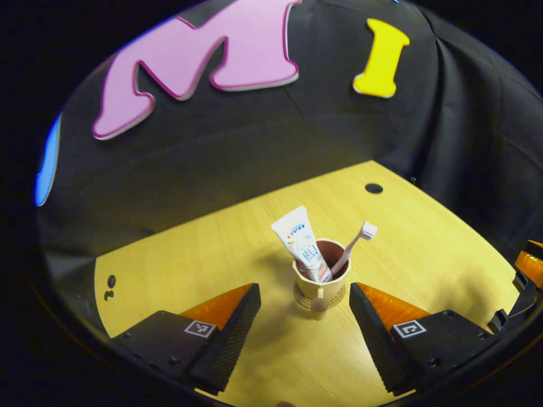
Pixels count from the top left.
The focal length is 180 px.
The camera sees point (346, 103) at a depth of 0.321 meters.
The distance from the camera to point (416, 299) is 0.202 meters.
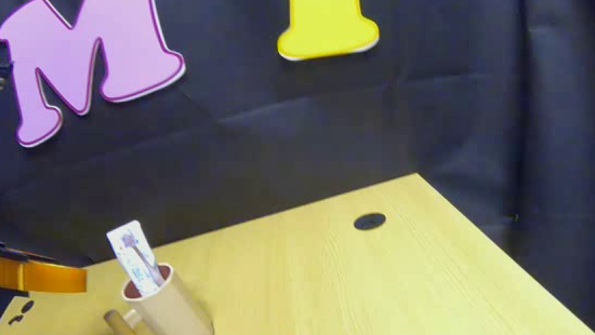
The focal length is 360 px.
The camera sees point (370, 289) at a depth of 0.396 meters.
The distance from the camera to point (168, 243) is 0.716 meters.
